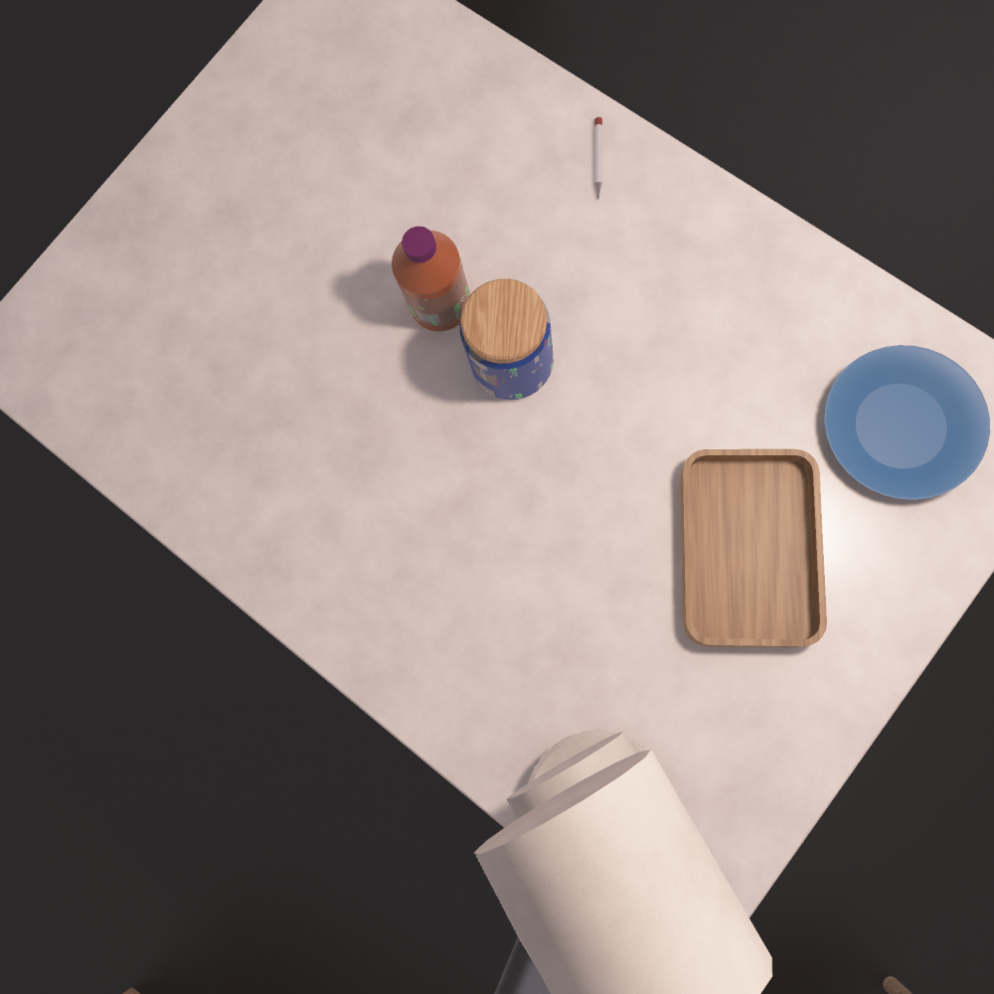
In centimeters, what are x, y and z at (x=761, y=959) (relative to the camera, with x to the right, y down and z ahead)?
(12.3, 21.5, 44.2)

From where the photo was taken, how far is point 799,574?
91.0cm

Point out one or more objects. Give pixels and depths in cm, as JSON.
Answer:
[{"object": "tray", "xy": [752, 549], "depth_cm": 91.8}, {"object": "jar", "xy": [507, 338], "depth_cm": 85.8}]

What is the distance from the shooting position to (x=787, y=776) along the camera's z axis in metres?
0.878

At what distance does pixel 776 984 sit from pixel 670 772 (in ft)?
3.542

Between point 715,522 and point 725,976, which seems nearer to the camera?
point 725,976

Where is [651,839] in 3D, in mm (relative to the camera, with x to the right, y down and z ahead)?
(71, 158, 438)

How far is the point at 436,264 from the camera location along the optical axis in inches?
34.76

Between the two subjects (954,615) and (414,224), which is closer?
(954,615)

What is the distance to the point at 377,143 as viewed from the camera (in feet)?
3.422

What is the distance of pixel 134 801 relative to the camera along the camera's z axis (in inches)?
73.60

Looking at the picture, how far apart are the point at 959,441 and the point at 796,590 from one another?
0.213 meters

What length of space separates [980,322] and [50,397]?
1.718 m

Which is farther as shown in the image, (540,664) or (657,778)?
(540,664)

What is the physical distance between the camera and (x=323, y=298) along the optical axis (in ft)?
3.321

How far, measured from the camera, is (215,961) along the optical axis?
179.7cm

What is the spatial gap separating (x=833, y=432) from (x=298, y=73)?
2.306 ft

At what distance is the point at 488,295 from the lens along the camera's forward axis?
868 millimetres
